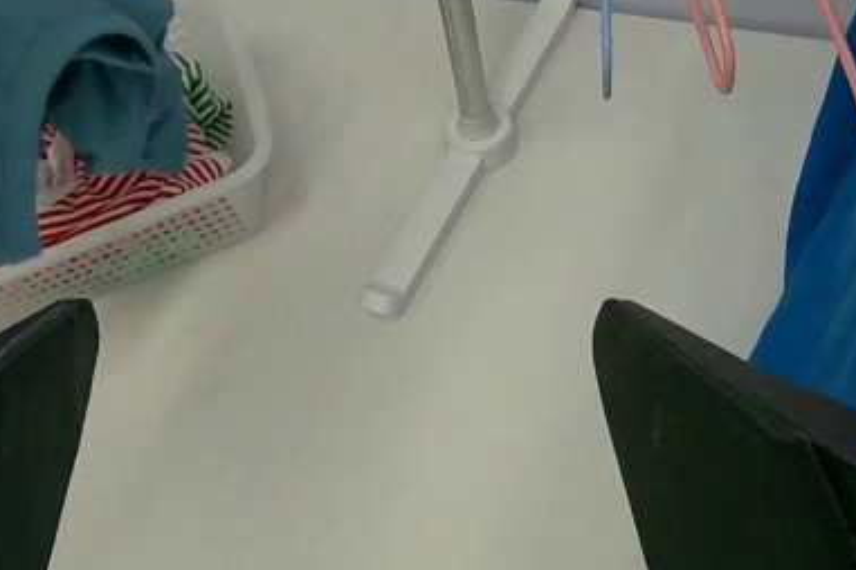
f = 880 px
**How far do the fingertips need to slide left or right to match up with the blue fabric at [41, 32], in centimeters? Number only. Positive means right.**
-16.8

**what's the forward distance to the blue fabric at [41, 32] from the fingertips along the approach axis
In centimeters, please. Number only.**
30.3

